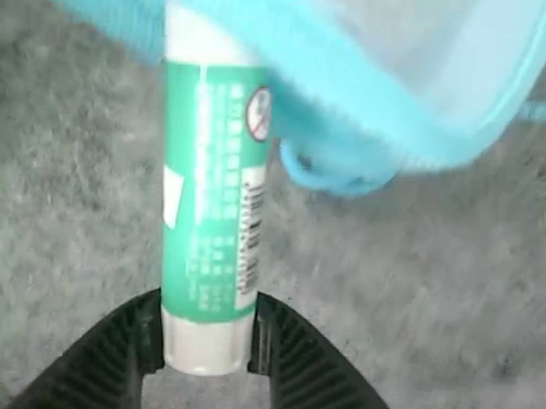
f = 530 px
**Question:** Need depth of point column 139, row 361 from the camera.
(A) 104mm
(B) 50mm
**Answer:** (A) 104mm

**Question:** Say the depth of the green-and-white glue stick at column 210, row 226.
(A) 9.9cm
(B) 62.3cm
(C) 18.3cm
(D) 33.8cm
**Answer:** (A) 9.9cm

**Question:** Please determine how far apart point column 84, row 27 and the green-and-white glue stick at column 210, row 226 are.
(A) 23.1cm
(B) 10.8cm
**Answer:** (B) 10.8cm

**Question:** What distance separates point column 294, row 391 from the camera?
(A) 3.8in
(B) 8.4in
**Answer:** (A) 3.8in

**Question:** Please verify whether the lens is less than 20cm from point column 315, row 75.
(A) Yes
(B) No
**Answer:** (A) Yes

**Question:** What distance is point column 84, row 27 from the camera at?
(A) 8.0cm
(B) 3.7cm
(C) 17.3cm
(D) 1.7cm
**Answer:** (C) 17.3cm

